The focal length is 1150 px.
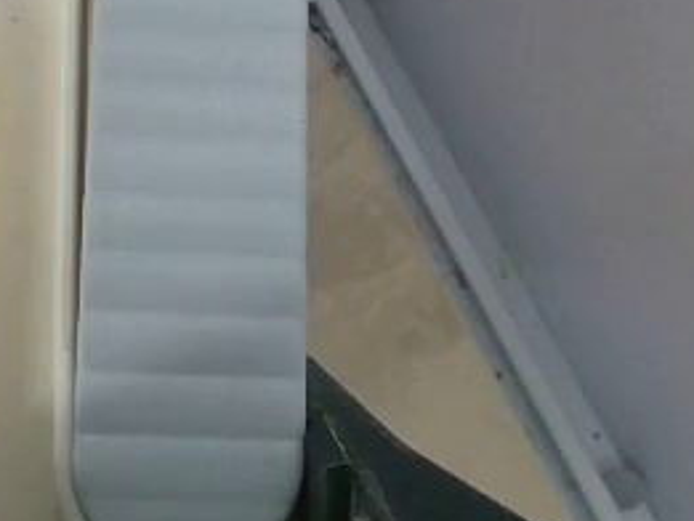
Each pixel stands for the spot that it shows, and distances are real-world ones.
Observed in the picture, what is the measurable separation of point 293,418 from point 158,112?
3.3 centimetres

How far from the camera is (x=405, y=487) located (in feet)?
0.330

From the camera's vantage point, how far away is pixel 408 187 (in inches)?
20.66

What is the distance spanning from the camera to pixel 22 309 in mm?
120

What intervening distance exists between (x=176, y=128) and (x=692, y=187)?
0.295m

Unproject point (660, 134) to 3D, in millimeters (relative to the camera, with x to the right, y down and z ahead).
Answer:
(96, -40, 386)

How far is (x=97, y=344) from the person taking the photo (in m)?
0.111

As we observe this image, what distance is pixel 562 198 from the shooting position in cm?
47.1

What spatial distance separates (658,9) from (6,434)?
286mm

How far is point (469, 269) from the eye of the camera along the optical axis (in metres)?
0.517

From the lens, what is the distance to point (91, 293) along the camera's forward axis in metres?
0.112

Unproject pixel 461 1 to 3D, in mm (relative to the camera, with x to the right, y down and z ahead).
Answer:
(43, -104, 474)

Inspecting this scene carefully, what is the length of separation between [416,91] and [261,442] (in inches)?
17.89

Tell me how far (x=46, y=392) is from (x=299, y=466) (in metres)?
0.027

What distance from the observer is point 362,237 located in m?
0.512

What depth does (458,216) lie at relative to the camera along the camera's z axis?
0.534 metres

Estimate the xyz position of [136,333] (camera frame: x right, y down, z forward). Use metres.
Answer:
(-0.021, 0.007, 0.112)

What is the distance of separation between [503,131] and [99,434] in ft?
1.303
